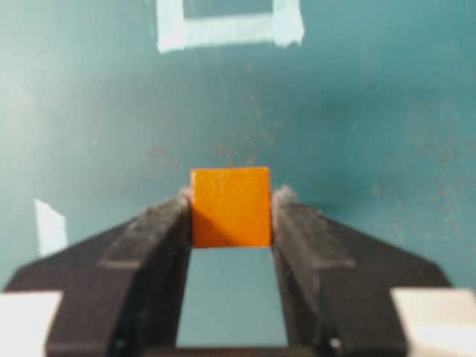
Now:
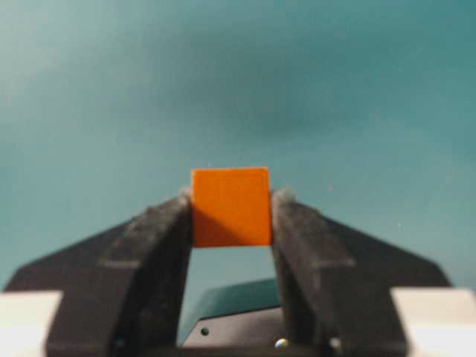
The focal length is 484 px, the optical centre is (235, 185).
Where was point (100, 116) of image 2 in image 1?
out of view
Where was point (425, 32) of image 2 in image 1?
out of view
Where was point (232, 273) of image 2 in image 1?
out of view
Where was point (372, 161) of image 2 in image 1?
out of view
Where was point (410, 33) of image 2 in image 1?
out of view
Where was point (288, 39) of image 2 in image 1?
out of view
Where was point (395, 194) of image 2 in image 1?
out of view
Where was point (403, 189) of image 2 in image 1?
out of view
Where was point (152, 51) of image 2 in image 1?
out of view
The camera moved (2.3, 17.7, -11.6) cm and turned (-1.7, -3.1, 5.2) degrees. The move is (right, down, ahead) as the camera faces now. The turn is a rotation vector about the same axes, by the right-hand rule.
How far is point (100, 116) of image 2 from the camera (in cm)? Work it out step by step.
Same point in image 1: out of view, so can't triangulate
Depth: about 33.1 cm
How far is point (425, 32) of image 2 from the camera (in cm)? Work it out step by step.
Same point in image 1: out of view, so can't triangulate
Depth: about 31.1 cm
